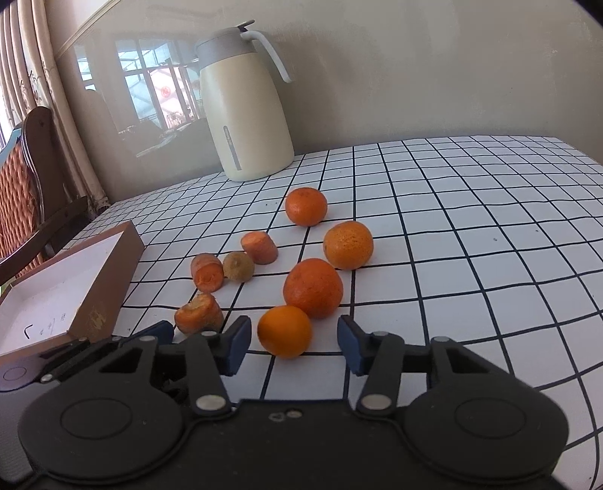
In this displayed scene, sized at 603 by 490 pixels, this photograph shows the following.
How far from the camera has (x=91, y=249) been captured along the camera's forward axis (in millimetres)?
335

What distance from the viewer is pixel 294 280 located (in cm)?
17.5

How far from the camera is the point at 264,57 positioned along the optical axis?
42.1 centimetres

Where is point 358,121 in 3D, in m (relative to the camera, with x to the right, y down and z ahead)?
(0.123, -0.261, 0.491)

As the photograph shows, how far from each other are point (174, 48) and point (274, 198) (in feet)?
1.48

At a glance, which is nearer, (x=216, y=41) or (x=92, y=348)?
(x=92, y=348)

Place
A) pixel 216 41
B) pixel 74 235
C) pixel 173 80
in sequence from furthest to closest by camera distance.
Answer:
pixel 74 235
pixel 173 80
pixel 216 41

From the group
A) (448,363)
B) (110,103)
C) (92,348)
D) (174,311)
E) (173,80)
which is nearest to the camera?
(448,363)

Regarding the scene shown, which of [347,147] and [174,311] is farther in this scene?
[347,147]

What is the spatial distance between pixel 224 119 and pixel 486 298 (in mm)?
428

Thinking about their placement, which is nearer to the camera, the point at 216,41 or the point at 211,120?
the point at 216,41

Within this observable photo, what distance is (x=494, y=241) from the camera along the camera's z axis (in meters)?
0.20

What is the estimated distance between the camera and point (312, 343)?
17.0 cm

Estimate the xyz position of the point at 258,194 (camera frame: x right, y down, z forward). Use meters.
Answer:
(-0.054, -0.091, 0.403)

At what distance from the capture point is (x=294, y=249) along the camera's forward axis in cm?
26.3

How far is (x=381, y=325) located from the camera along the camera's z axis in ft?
0.55

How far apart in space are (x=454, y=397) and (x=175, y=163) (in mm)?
708

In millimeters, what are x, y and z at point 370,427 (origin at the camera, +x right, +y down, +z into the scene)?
(15, 35, 49)

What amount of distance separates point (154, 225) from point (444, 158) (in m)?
0.47

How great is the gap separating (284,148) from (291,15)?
0.28 metres

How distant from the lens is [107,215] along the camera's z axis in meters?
0.60

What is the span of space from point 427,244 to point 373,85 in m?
0.39

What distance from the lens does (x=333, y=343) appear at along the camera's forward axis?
0.17 metres
